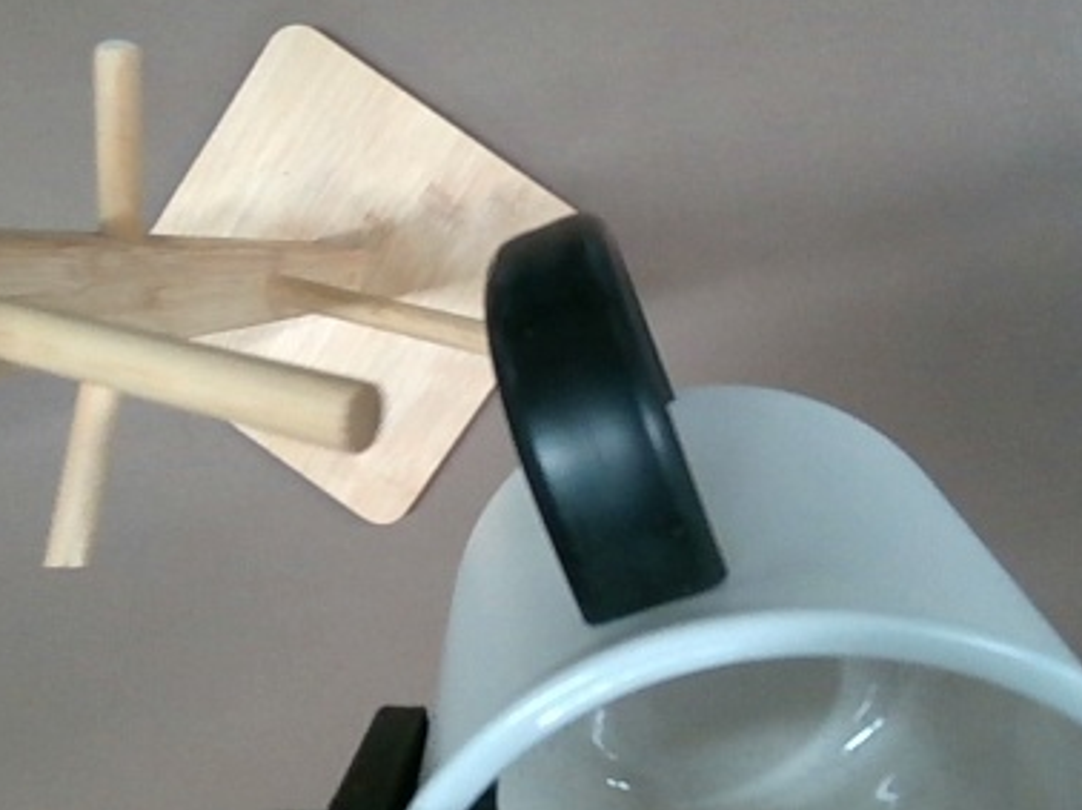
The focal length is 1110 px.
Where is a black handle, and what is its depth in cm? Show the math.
Location: (585, 390)
Edges: (532, 232), (655, 602)
Size in pixels = sqrt((655 - 532)**2 + (602 - 232)**2) = 390 px
Physical size ~ 4.3 cm
Distance = focal length * physical size / size in pixels = 1110 * 4.3 / 390 = 12.2 cm
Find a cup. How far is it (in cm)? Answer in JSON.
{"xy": [860, 722], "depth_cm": 19.9}
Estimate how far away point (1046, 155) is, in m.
0.446
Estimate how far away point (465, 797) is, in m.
0.118
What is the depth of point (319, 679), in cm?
50.8
